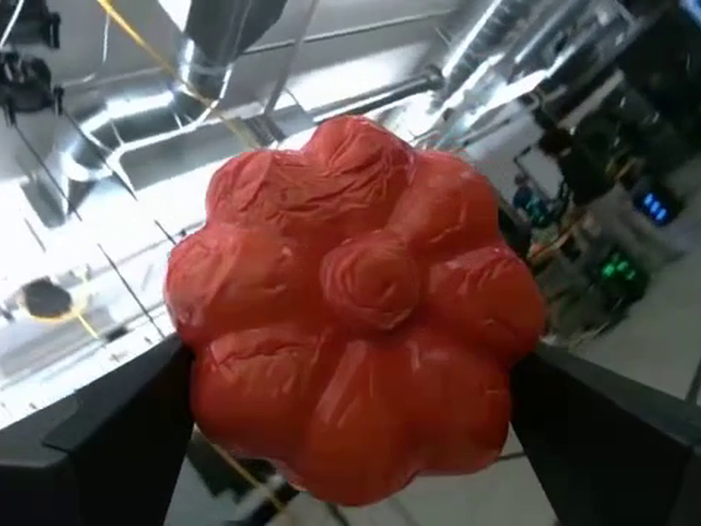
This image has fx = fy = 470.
* **point [364, 484] / point [662, 192] distance (feet):** 17.3
* **deeper object, point [662, 192] vs point [364, 484]:** point [662, 192]
* **point [430, 421] range from camera (feet):** 0.3
